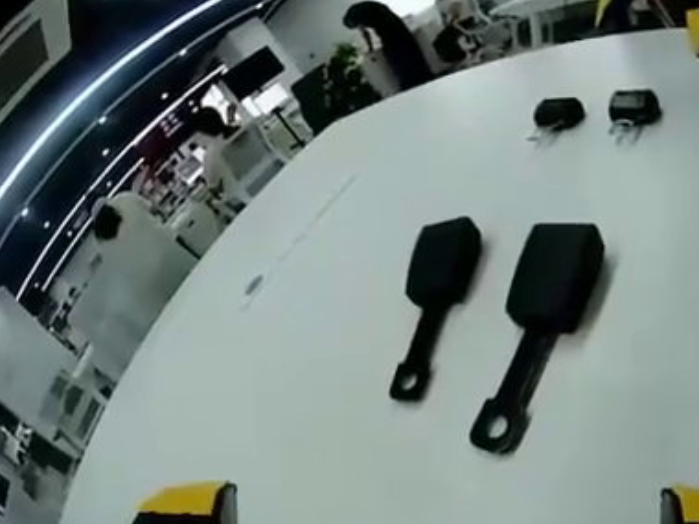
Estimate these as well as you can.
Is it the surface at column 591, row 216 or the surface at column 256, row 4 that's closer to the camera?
The surface at column 591, row 216 is nearer.
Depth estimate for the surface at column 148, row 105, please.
Approximately 5397 millimetres.
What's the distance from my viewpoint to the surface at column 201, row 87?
Roughly 5498 millimetres from the viewpoint.
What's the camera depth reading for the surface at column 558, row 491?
I'd say 147 millimetres.
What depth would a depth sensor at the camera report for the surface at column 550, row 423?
It's roughly 177 millimetres from the lens.
